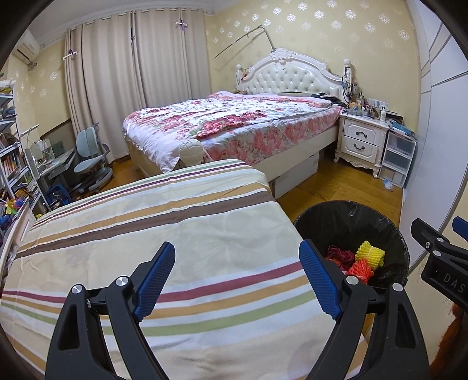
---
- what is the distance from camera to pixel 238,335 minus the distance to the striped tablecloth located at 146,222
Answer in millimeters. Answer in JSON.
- {"value_mm": -146}
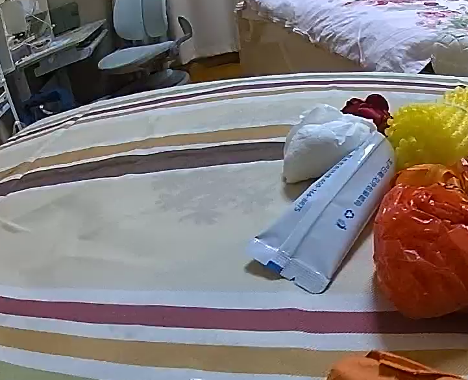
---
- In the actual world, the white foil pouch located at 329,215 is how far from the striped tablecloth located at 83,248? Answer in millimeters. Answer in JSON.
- {"value_mm": 150}
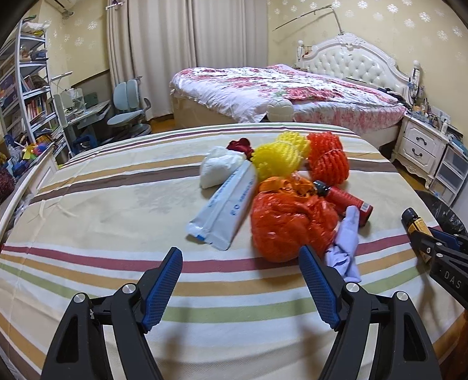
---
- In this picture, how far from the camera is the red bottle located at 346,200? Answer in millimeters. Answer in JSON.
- {"value_mm": 165}
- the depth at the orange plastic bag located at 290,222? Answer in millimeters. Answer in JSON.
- {"value_mm": 124}
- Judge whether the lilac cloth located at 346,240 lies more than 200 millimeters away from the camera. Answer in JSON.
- {"value": false}
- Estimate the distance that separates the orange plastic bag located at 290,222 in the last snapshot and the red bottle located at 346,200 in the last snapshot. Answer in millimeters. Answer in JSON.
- {"value_mm": 85}
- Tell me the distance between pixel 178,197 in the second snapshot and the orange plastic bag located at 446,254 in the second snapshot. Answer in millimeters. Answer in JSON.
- {"value_mm": 172}
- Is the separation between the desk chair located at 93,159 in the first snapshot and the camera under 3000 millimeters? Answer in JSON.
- {"value": true}
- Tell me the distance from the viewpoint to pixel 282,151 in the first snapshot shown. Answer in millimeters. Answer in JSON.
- {"value_mm": 1038}
